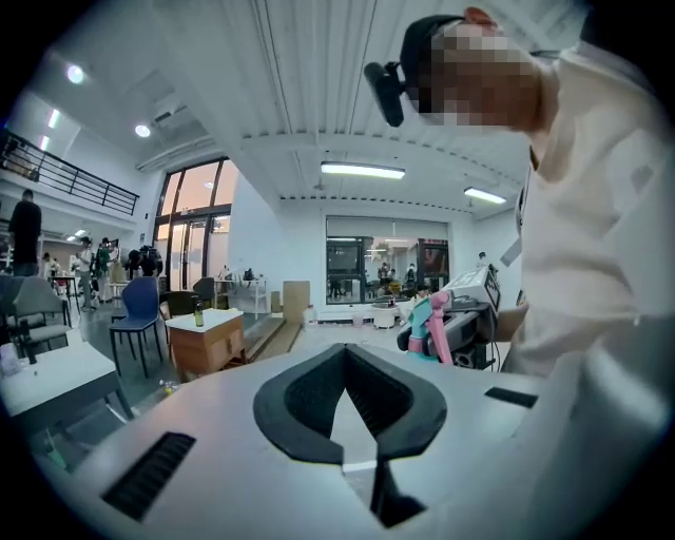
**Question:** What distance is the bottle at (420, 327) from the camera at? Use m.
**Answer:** About 0.176 meters from the camera.

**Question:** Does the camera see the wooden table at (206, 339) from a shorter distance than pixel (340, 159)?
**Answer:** Yep

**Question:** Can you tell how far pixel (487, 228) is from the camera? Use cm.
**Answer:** Its depth is about 332.3 centimeters.

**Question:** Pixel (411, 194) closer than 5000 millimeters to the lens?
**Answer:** Yep

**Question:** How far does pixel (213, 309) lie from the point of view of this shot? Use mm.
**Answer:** 1413 millimeters or so.

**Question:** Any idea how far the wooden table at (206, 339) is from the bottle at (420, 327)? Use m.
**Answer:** It comes to 1.319 meters.

